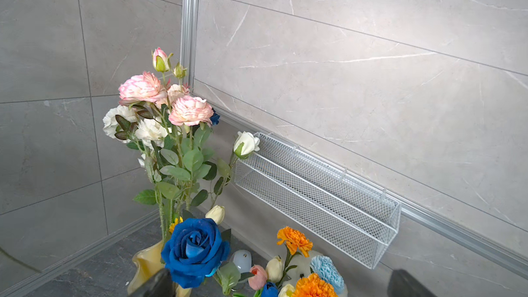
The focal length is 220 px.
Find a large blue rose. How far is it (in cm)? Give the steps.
Pixel: (195, 252)
Edges: (176, 224), (210, 276)
Span in the image = √((210 − 176)² + (276 − 224)²) = 62 px
Physical span ≈ 6.9 cm
Depth = focal length × physical span / span in the image = 220 × 6.9 / 62 = 24.5 cm
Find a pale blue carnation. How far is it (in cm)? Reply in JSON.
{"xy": [322, 265], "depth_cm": 40.6}
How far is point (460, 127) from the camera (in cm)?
44.9
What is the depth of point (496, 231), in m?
0.472
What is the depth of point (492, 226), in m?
0.473
